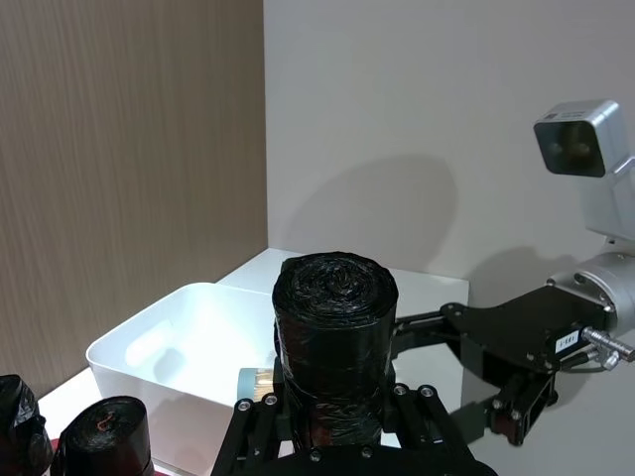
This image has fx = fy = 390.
Input: Give me the range from the camera to pixel (323, 396). Round it. Say it as you would aloud.
Output: Fourteen centimetres
Input: Give me the range from the camera to pixel (613, 255). Round it. Say it as you would aloud.
Output: Twenty-nine centimetres
Input: Give me the range from the camera to pixel (493, 29). Round it. Say it as you would aloud.
Output: Sixty-nine centimetres
Input: Give me the range from the camera to pixel (227, 351). Round it. Say it as you would aloud.
Output: Fifty-six centimetres
Input: Give me the range from the camera to pixel (165, 431). Round it. Say it as you would aloud.
Output: Thirty-seven centimetres
Input: Give me the range from the camera to pixel (77, 251). Round it. Say it as you would aloud.
Output: Fifty-two centimetres
Input: how far pixel (77, 251) from pixel (243, 354)
Round it. Say it as you would aloud.
Output: Twenty-six centimetres
